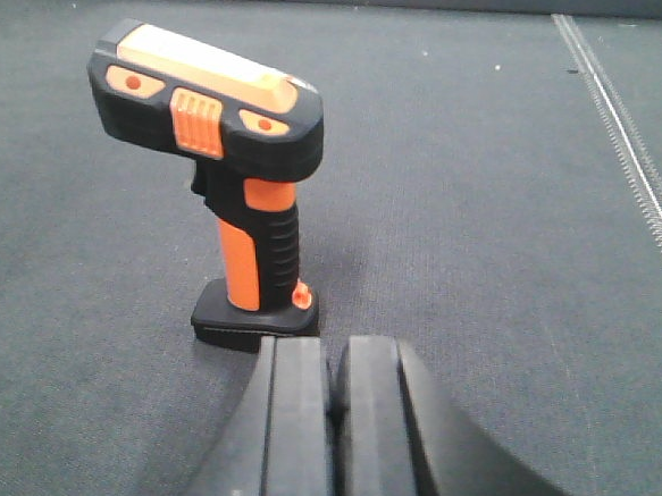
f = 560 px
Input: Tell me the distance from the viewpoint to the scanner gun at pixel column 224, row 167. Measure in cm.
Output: 26.1 centimetres
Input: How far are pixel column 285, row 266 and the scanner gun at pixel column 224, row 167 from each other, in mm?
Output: 76 millimetres
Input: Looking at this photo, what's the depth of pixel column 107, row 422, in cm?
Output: 30.9 centimetres
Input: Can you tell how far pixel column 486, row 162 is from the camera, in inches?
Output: 20.1 inches
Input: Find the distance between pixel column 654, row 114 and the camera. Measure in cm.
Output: 58.2 centimetres
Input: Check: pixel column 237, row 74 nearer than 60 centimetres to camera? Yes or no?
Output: yes
